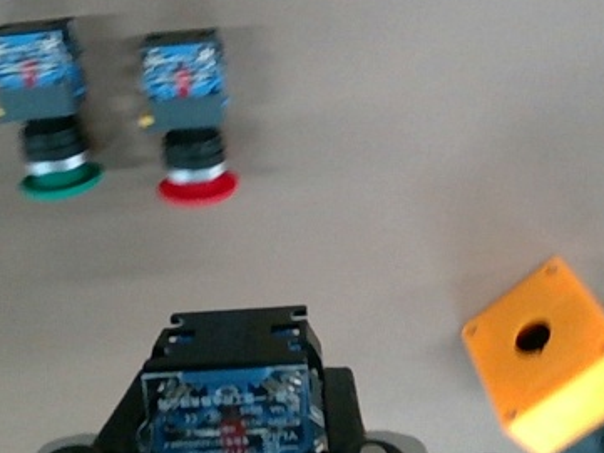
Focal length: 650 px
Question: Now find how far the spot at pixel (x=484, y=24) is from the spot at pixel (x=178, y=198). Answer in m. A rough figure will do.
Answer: around 0.17 m

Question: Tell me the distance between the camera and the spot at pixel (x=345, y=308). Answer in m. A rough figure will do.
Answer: around 0.38 m

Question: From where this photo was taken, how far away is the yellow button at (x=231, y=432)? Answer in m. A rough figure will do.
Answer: around 0.14 m

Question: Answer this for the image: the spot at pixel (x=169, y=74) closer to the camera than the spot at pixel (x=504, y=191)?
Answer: yep

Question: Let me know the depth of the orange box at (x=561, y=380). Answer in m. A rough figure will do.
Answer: around 0.33 m

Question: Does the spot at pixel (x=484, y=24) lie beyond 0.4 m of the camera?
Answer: nope

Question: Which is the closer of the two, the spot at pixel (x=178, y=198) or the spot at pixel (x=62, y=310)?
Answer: the spot at pixel (x=178, y=198)

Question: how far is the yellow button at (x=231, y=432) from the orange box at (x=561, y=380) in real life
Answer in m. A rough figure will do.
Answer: around 0.24 m

